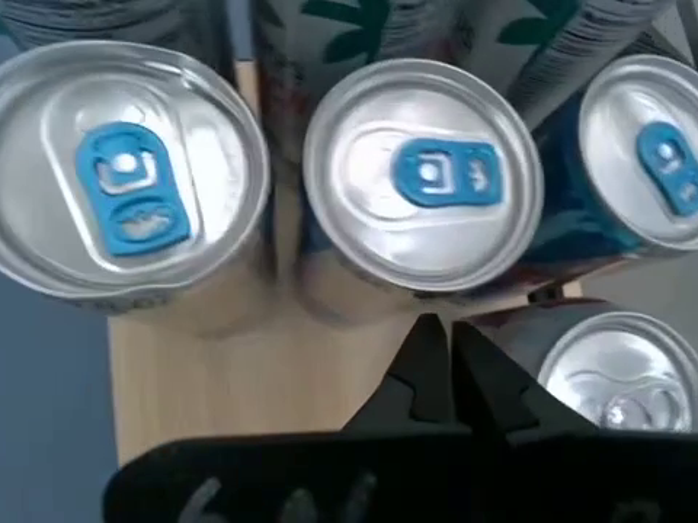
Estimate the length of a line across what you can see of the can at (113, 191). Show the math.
Actual size ≈ 5.1 cm
Opposite edges: (88, 307), (146, 46)
Apparent size = √((146 - 88)² + (307 - 46)²) = 267 px
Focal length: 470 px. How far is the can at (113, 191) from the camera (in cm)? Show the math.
Depth = focal length · actual size / apparent size = 470 · 5.1 / 267 = 9.0 cm
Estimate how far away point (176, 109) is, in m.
0.090
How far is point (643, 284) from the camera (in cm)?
121.2
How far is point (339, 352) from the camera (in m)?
0.222
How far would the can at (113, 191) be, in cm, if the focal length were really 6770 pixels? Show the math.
Depth = focal length · actual size / apparent size = 6770 · 5.1 / 267 = 129.3 cm
